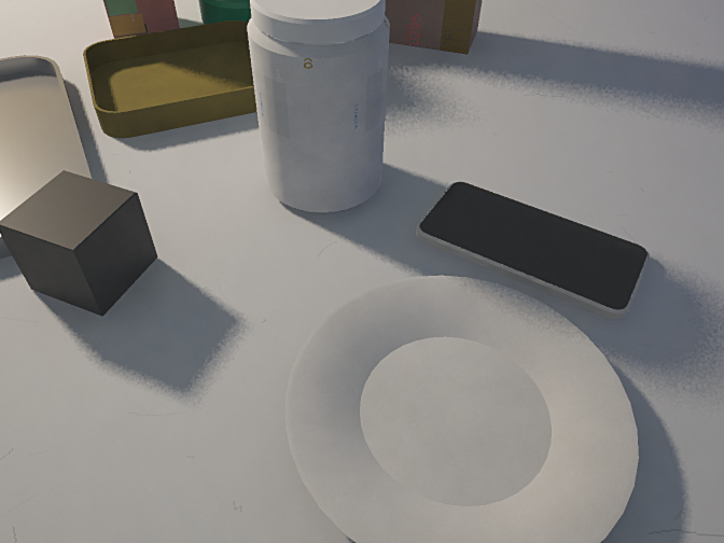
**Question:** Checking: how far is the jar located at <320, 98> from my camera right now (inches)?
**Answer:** Maybe 14.2 in.

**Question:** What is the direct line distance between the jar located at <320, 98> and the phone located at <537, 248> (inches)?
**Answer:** That's roughly 6.7 in.

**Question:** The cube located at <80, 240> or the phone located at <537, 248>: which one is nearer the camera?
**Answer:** The cube, it seems.

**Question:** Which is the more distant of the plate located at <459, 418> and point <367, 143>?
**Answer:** Probably point <367, 143>.

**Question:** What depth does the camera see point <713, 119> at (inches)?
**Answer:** Close to 20.9 in.

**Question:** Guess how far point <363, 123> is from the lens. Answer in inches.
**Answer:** Its depth is about 15.2 in.

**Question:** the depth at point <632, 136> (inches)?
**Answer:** Roughly 20.1 in.

